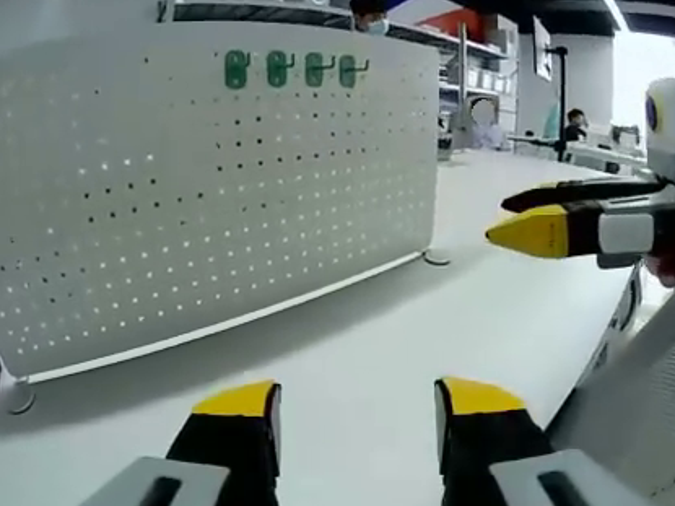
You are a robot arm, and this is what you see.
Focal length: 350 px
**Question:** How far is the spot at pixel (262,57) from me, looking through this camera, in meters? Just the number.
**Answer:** 0.337

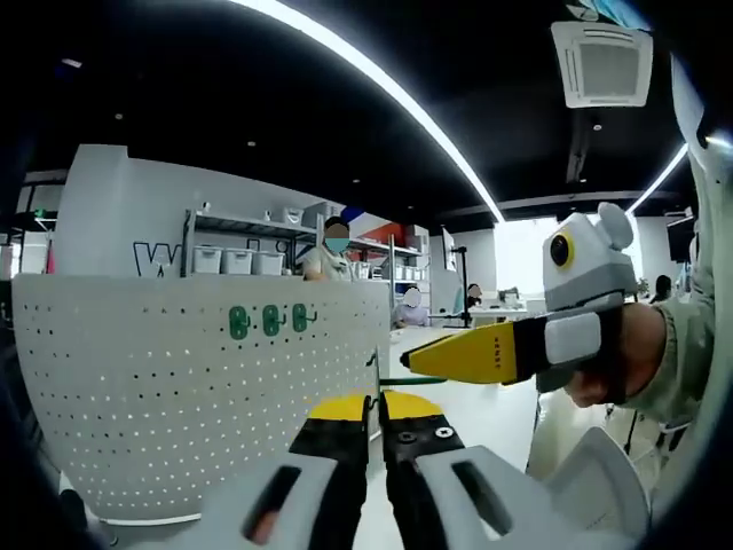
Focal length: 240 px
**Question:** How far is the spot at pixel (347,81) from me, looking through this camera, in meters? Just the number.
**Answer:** 1.654

